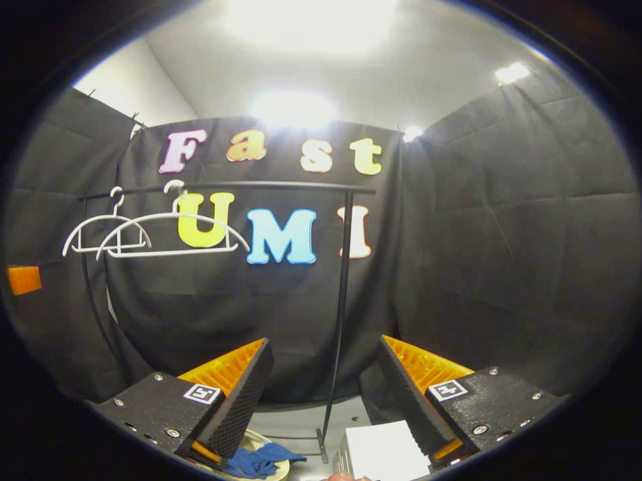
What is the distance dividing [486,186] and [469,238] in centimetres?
22.7

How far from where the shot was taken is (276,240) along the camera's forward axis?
3.486ft

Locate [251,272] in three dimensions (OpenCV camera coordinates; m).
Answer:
(-0.343, 0.175, 1.001)

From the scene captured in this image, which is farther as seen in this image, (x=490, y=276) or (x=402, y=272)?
(x=402, y=272)

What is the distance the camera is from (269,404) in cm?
84.6

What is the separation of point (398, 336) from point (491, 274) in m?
0.694

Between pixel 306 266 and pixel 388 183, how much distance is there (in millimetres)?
696

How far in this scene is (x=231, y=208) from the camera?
1.014m

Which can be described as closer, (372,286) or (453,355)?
(453,355)

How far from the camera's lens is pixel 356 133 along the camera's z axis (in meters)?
1.132

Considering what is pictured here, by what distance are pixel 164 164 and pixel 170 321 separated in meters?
0.978

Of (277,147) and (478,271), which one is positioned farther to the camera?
(277,147)

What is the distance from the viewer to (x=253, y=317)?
3.096ft

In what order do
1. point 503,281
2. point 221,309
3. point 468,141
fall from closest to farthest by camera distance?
point 503,281
point 468,141
point 221,309

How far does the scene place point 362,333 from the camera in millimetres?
1066

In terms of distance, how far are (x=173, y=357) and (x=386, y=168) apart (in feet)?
5.658

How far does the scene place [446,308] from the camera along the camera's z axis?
0.680 meters

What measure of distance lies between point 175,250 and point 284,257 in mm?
588

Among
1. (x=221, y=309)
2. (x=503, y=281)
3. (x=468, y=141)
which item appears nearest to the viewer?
(x=503, y=281)

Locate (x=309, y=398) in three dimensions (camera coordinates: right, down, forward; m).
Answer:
(-0.073, 1.033, 0.914)

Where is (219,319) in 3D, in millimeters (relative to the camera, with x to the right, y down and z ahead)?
(-496, 431, 888)

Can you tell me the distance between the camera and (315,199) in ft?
3.594

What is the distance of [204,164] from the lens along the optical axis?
978 mm
